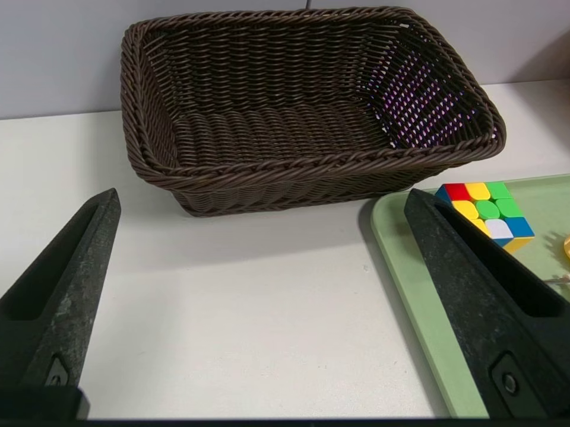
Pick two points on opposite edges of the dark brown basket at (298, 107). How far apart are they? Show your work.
True size ≈ 29.9 cm
Edges: (123, 121), (482, 90)
Size in the image = √((482 - 123)² + (121 - 90)²) = 360 px
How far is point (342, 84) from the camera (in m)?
0.435
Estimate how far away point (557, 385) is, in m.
0.064
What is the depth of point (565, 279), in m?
0.326
